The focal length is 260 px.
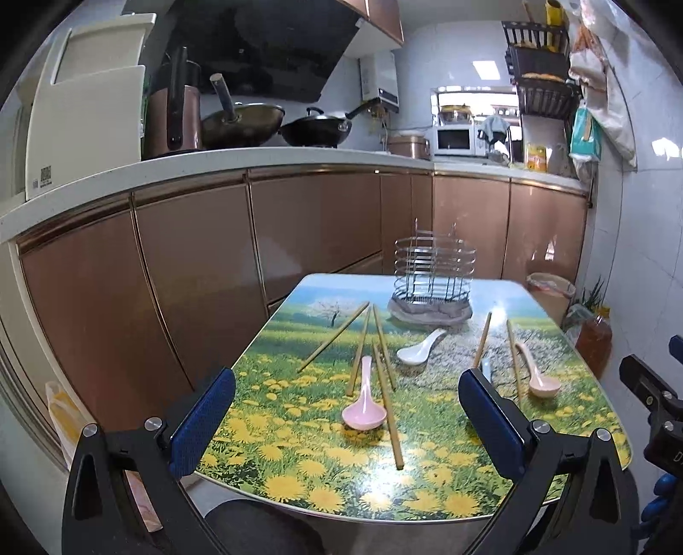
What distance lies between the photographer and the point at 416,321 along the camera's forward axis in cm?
45.5

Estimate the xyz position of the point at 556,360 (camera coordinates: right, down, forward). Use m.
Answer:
(0.356, 0.117, 0.332)

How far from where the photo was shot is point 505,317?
18.53 inches

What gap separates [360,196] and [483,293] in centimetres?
51.7

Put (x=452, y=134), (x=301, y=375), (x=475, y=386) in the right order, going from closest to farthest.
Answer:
(x=475, y=386), (x=301, y=375), (x=452, y=134)

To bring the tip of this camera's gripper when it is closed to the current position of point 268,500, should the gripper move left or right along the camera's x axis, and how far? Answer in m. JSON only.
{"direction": "left", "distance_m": 0.077}

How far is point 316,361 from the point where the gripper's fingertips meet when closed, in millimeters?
279

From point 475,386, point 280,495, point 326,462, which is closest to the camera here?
point 475,386

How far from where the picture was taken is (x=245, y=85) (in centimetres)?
84.4

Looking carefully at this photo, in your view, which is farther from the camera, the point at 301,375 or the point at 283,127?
the point at 283,127

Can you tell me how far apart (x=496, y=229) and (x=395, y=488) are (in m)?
1.39

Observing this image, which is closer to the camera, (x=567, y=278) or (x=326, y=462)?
(x=326, y=462)

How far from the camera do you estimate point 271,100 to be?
101.8cm

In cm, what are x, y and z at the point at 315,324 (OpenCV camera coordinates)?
(-5.9, 6.2, 49.5)

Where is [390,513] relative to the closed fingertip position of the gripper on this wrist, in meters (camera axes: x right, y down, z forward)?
(0.042, 0.173, 0.048)

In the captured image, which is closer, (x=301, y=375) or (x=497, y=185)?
(x=301, y=375)

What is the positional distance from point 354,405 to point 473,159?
1903mm

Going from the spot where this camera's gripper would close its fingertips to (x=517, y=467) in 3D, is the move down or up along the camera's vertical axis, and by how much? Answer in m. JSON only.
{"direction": "down", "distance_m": 0.022}

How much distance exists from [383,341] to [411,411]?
0.15m

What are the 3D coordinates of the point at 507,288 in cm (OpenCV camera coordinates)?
(41.7, -0.8, 59.3)

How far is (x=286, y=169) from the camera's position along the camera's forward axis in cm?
58.7

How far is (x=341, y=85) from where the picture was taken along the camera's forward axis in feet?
4.35

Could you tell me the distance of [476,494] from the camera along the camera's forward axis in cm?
18.1

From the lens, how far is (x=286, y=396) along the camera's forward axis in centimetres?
33.0

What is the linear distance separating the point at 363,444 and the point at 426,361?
17.2 cm

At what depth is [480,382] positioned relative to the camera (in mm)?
95

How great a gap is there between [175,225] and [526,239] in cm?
148.8
